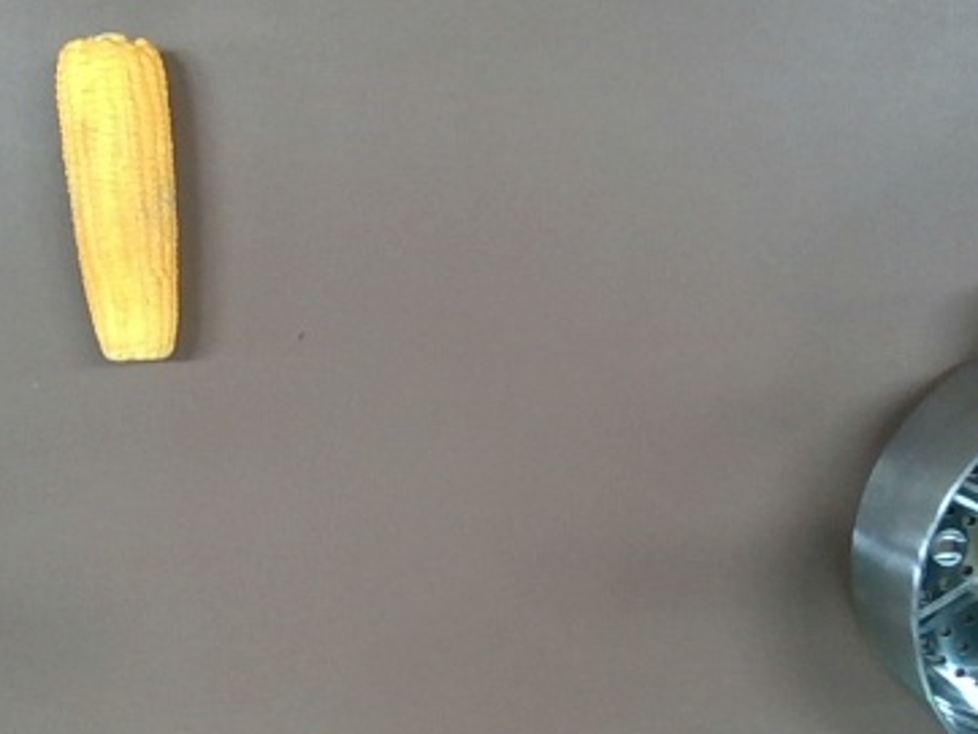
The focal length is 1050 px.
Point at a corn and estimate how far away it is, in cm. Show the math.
Position in the image: (115, 115)
Endpoints: (105, 35), (141, 358)
Apparent size = sqrt((141 - 105)^2 + (358 - 35)^2) = 325 px
Actual size: about 15.2 cm
Distance from the camera = focal length * actual size / apparent size = 1050 * 15.2 / 325 = 49.1 cm
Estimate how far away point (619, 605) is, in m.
0.59
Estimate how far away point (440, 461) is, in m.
0.57
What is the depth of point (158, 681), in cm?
60.0
